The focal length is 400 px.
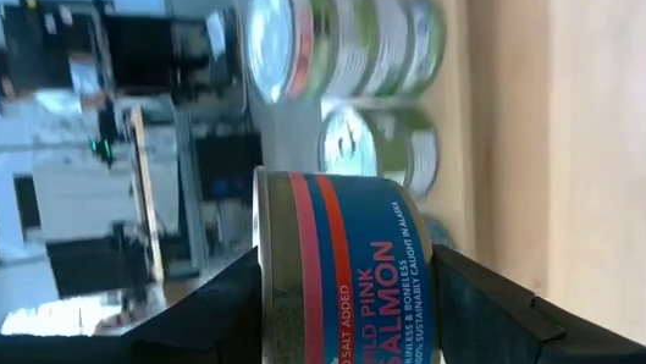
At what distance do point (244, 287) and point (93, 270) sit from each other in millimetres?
3463

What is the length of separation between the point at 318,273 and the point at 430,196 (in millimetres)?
264

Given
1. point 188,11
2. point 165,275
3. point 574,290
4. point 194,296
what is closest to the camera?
point 194,296

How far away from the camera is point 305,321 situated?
0.263ft

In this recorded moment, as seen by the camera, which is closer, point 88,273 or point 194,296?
point 194,296

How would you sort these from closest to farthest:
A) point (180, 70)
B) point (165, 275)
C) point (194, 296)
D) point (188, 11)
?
point (194, 296)
point (165, 275)
point (180, 70)
point (188, 11)

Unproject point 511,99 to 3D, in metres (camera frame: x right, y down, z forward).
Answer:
(0.143, -0.063, 0.307)

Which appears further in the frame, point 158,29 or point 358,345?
point 158,29

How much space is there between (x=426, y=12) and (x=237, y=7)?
2.982 m

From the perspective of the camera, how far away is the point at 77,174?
3315 mm

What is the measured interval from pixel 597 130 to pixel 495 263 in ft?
0.427

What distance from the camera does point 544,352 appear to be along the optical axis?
2.40 inches

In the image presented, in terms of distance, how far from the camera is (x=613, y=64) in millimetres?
247

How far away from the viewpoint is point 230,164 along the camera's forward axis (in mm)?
2836

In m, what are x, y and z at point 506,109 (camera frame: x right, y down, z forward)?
(0.141, -0.056, 0.311)

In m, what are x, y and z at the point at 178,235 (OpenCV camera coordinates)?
(-1.068, 0.394, 2.870)

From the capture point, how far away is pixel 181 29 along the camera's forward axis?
3.051m

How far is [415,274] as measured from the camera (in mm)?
89

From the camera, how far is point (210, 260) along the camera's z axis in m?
3.005

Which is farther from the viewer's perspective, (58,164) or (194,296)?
(58,164)

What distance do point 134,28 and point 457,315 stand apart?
3.365 metres

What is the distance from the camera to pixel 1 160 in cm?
315.5

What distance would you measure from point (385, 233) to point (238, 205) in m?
3.040
